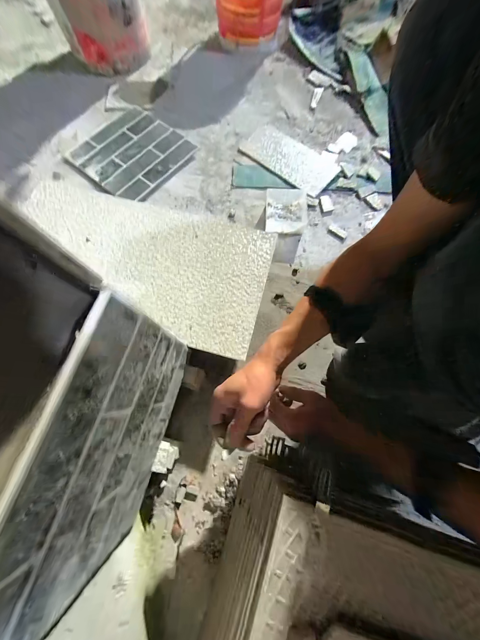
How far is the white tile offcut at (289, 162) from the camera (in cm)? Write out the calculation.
Opposite edges: (249, 137), (329, 182)
Physical span ≈ 28.6 cm
Span in the image = √((329 - 249)² + (182 - 137)²) = 92 px
Focal length ≈ 220 px
Distance = focal length × physical span / span in the image = 220 × 28.6 / 92 = 68.4 cm
